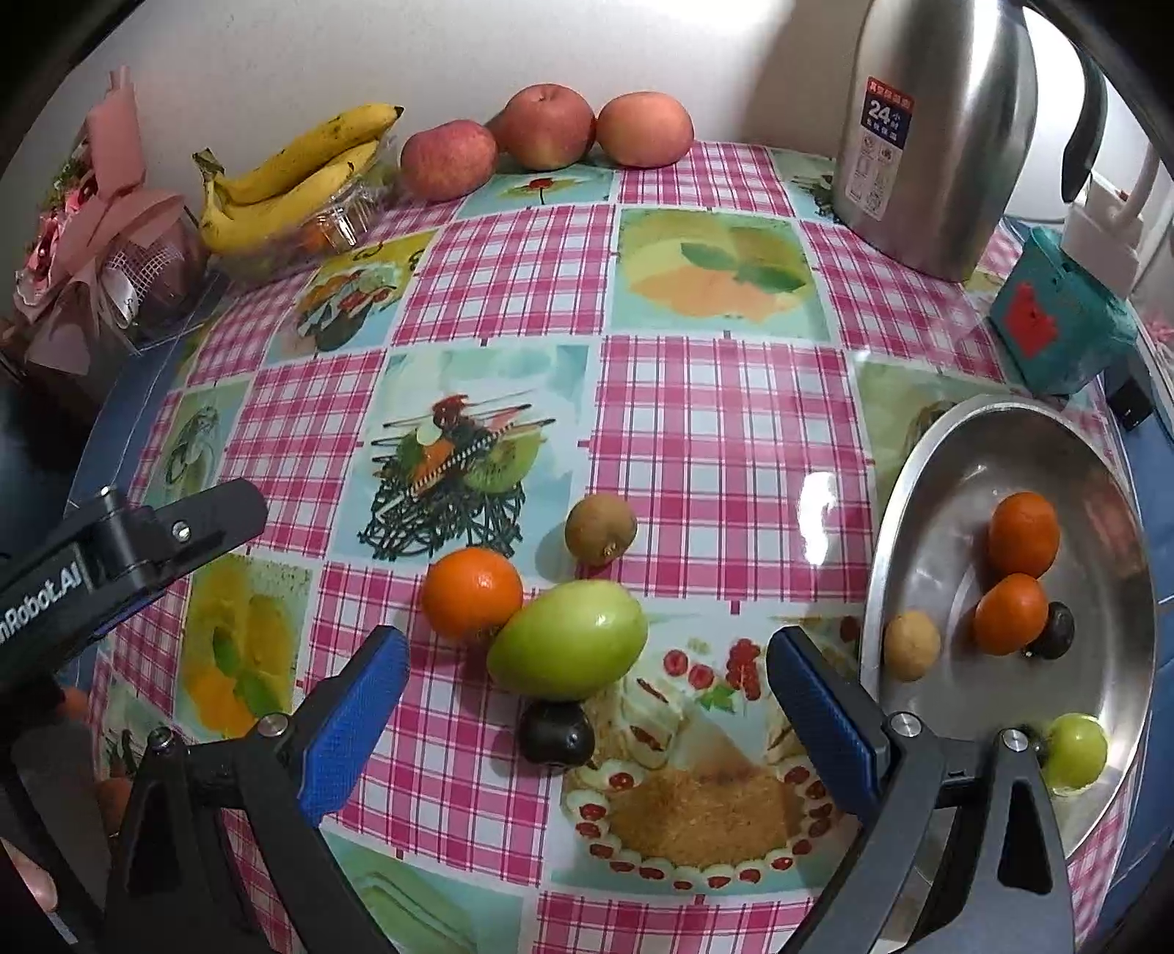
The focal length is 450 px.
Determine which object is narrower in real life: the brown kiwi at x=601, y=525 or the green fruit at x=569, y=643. the brown kiwi
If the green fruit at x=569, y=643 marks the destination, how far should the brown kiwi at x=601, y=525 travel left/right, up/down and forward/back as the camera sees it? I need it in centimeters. left 1.0 cm; down 3.5 cm; back 2.4 cm
